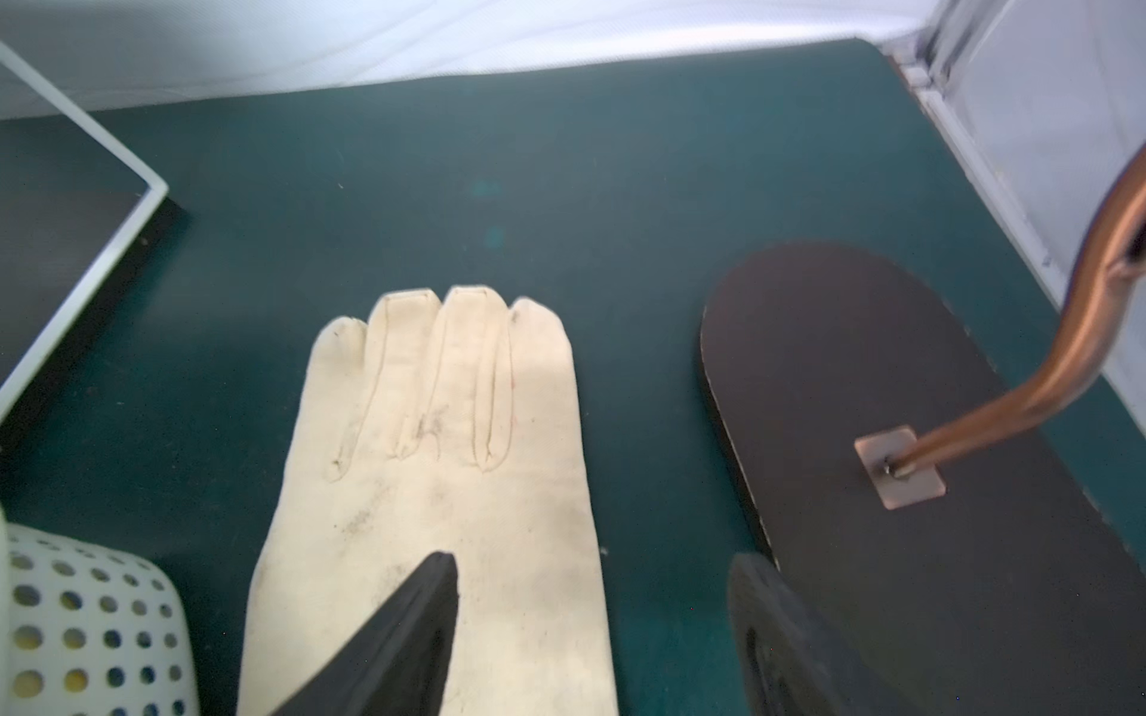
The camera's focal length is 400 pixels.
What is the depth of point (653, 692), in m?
0.153
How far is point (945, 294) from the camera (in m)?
0.222
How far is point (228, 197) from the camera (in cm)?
29.7
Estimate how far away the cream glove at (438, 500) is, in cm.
18.3
